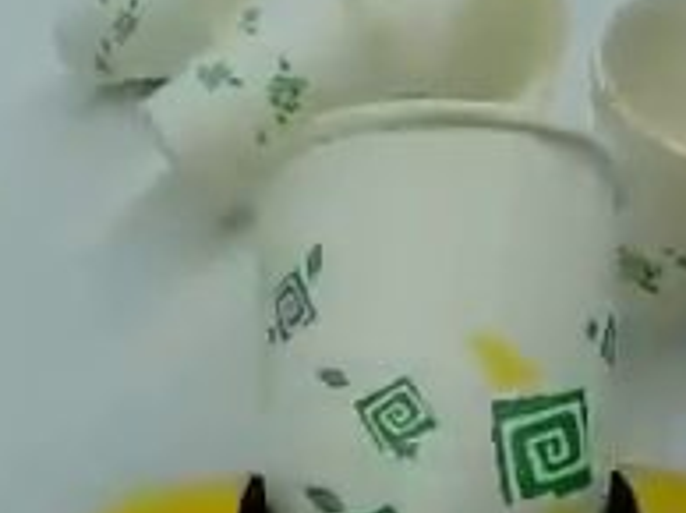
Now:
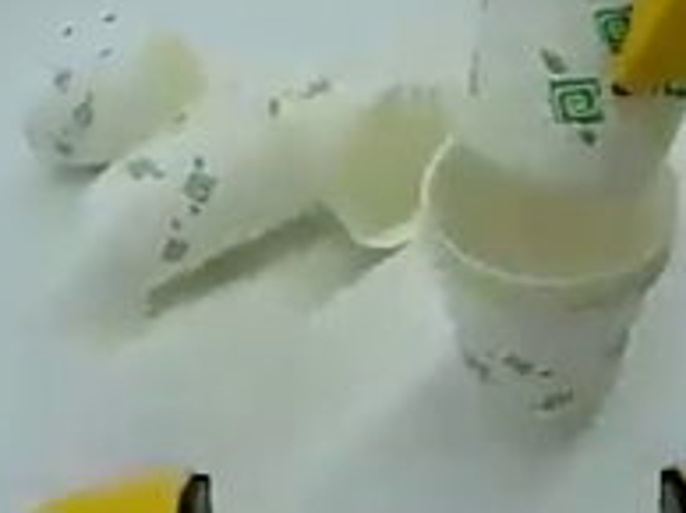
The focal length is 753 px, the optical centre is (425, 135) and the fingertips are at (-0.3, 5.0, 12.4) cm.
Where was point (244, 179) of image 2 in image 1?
[336, 78]
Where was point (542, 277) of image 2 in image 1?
out of view
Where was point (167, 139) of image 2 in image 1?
[239, 41]
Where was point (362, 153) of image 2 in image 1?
[470, 38]
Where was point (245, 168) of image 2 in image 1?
[335, 65]
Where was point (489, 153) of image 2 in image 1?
[685, 29]
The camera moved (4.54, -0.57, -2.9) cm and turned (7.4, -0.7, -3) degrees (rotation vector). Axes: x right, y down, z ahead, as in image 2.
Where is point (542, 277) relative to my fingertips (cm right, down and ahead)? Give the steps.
Match in image 1: out of view, so can't triangulate
Estimated depth ~ 19.3 cm
Right of the camera = (x - centre x) * depth / focal length = (542 - 425) * 19.3 / 753 = 3.0 cm
Down from the camera = (y - centre y) * depth / focal length = (277 - 135) * 19.3 / 753 = 3.6 cm
Offset = (right, down, depth) - fingertips = (3.0, 3.6, 19.3) - (-0.3, 5.0, 12.4) = (3.3, -1.4, 6.9) cm
Between the fingers? no
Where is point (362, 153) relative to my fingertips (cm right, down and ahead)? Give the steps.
Match in image 1: (470, 38)
Lens distortion: small
Corrected for the turn = (470, 38) rotated by (-7.4, 0.7, 3) degrees = (481, 138)
Disparity in x = 481 - 362 = 119 px
Pixels from centre = 481 - 425 = 56 px
Depth = (focal length * move right - pixels from centre * move ahead) / disparity = (753 * 4.54 - 56 * (-2.9)) / 119 = (3418.62 - (-162.4)) / 119 = 3581.02 / 119 = 30.1 cm
Right of the camera = (x - centre x) * depth / focal length = (362 - 425) * 30.1 / 753 = -2.5 cm
Down from the camera = (y - centre y) * depth / focal length = (153 - 135) * 30.1 / 753 = 0.7 cm
Offset = (right, down, depth) - fingertips = (-2.5, 0.7, 30.1) - (-0.3, 5.0, 12.4) = (-2.2, -4.3, 17.7) cm
Between the fingers? no
